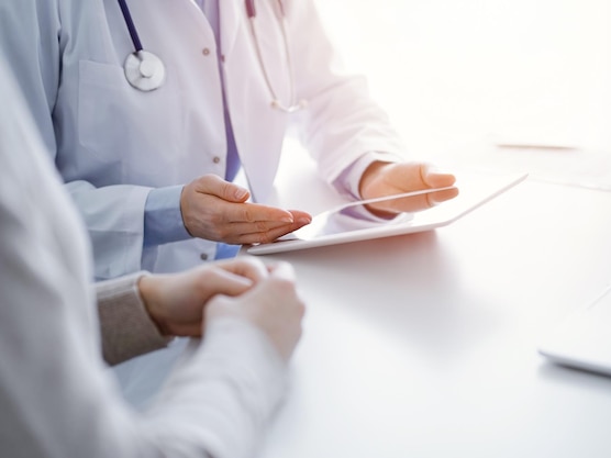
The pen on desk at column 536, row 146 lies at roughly 155 cm from the camera.
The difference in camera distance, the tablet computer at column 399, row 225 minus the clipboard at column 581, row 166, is -24 cm.
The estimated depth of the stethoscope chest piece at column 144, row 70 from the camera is 136 cm.
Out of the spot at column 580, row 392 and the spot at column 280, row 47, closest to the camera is the spot at column 580, row 392.
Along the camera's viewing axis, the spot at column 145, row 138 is 137 cm out.
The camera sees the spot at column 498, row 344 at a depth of 103 cm.
